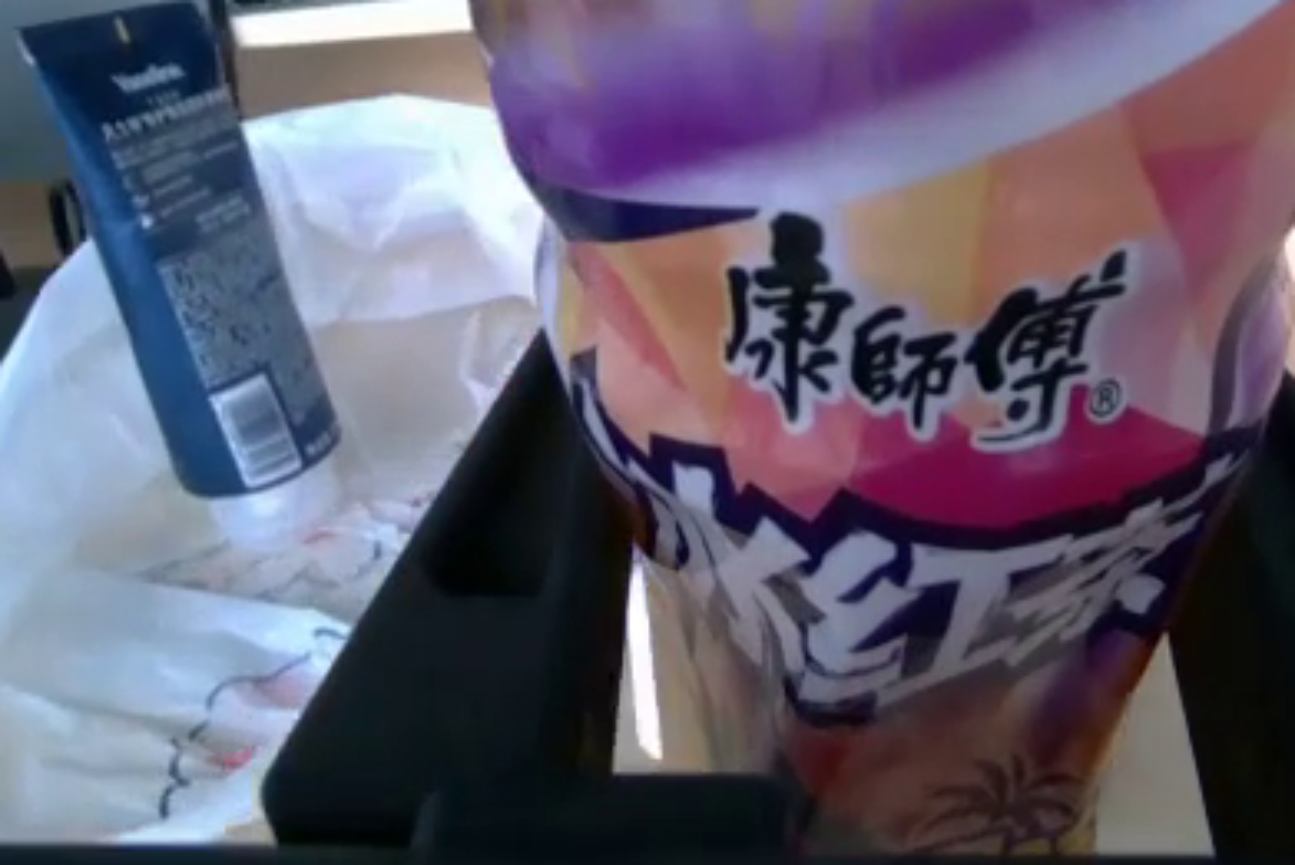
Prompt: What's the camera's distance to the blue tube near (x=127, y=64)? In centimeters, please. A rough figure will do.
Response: 36 centimeters or so.

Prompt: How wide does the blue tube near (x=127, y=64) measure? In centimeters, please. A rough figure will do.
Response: 6 centimeters

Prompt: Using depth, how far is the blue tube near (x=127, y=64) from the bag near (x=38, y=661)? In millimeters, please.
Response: About 191 millimeters.

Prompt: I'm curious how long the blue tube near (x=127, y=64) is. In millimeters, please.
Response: I'd say 185 millimeters.

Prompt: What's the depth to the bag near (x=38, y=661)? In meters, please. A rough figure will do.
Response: It's roughly 0.33 meters from the lens.

